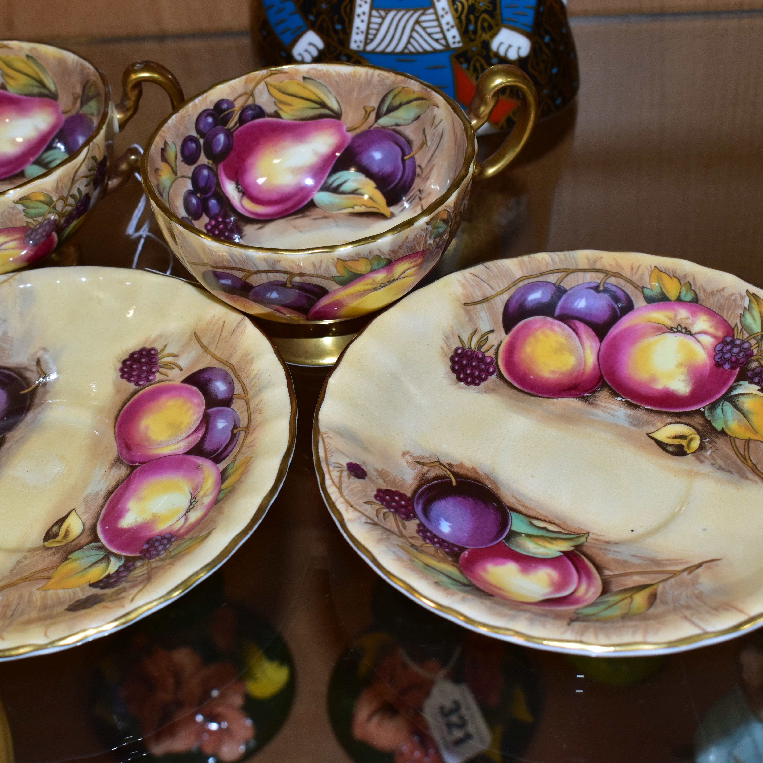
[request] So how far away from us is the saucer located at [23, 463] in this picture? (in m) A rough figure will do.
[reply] About 0.37 m.
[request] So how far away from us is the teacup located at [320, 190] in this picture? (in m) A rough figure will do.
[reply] About 0.42 m.
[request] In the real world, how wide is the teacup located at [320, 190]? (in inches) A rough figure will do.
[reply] Approximately 4 in.
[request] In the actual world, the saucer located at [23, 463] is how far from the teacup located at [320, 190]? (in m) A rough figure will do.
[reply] Estimated: 0.12 m.
